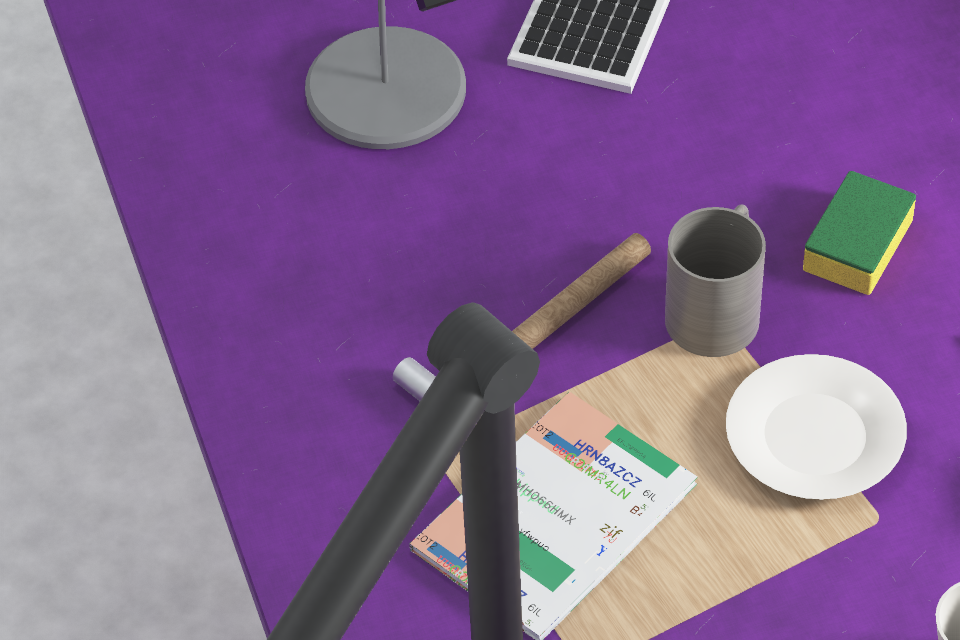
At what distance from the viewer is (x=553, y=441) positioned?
263.9 cm

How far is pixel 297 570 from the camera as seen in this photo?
2573 millimetres

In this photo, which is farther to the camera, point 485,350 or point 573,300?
point 573,300

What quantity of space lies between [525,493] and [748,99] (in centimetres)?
53.5

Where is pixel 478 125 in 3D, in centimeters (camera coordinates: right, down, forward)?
(-0.1, -19.3, 289.9)

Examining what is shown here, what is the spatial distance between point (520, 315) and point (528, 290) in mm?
31

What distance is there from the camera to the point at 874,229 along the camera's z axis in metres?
2.753

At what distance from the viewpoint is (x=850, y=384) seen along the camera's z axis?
8.768 ft

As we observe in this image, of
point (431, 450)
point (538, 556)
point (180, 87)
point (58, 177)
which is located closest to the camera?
point (431, 450)

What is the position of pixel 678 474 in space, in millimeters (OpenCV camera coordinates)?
(177, 138, 2613)

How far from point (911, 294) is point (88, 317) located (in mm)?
1421

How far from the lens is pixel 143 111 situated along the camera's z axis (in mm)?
2921

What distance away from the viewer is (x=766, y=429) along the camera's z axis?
8.700 ft

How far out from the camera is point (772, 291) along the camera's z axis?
2758 mm

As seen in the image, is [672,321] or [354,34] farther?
[354,34]

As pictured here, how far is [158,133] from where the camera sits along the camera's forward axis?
290.2cm

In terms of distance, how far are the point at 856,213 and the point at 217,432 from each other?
63.6 centimetres
